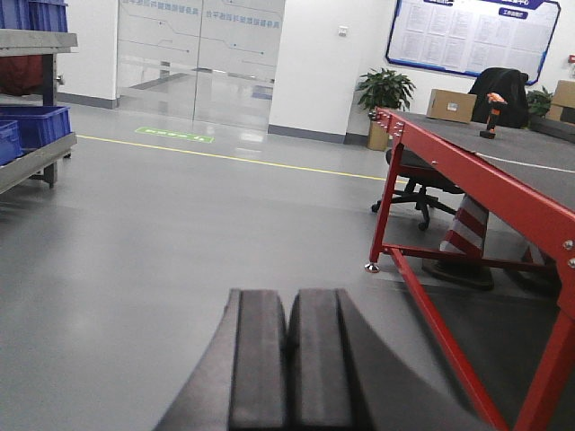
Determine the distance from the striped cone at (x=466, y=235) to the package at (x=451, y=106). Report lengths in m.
0.68 meters
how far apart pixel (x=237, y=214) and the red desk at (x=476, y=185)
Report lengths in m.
1.67 meters
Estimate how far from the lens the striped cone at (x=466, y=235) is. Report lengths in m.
2.22 meters
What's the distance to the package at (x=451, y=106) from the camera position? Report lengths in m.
2.32 meters
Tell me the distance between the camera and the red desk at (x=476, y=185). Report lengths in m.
1.27 meters
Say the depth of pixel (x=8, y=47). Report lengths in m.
1.74 meters
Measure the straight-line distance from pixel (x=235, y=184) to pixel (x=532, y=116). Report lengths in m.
1.93 meters
